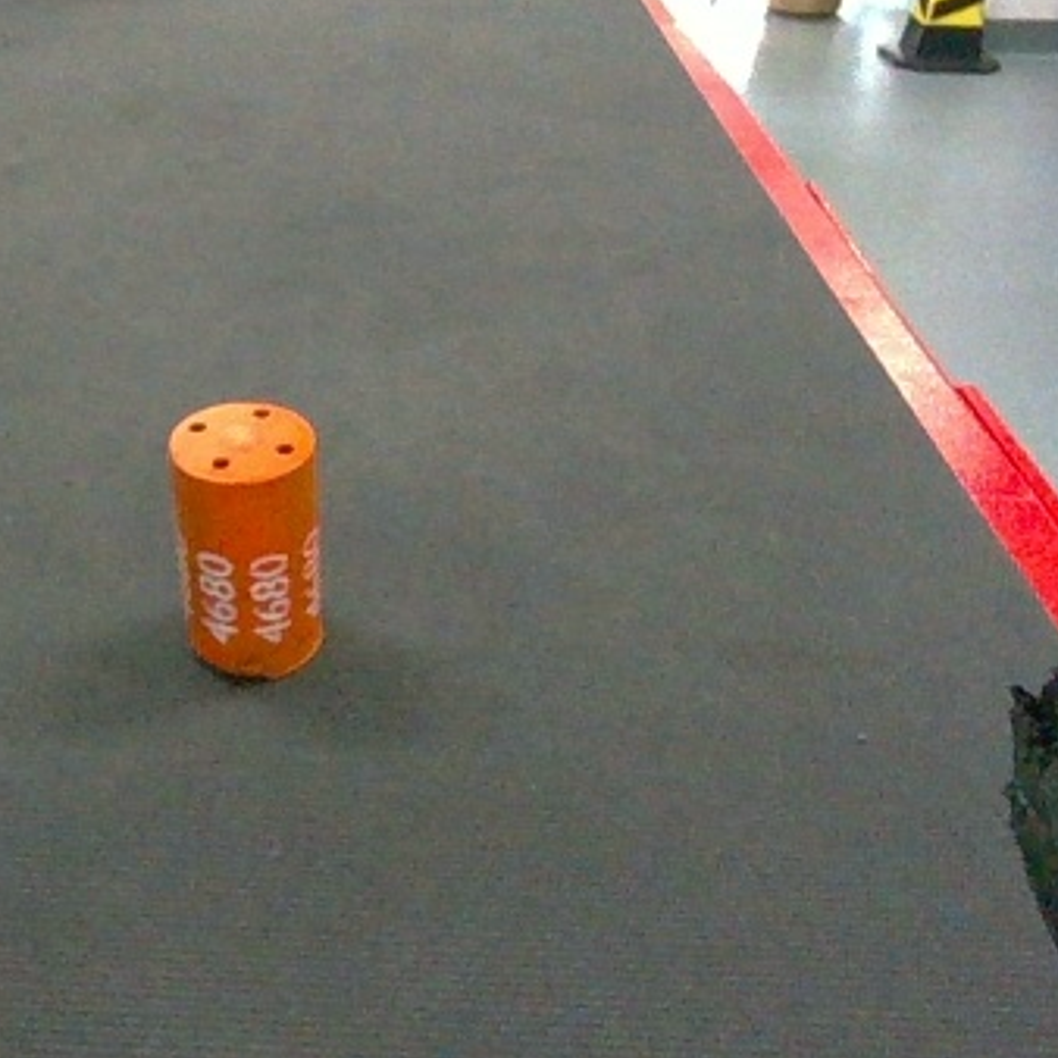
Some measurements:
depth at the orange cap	36.8 centimetres
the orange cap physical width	4.1 centimetres
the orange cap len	8.6 centimetres
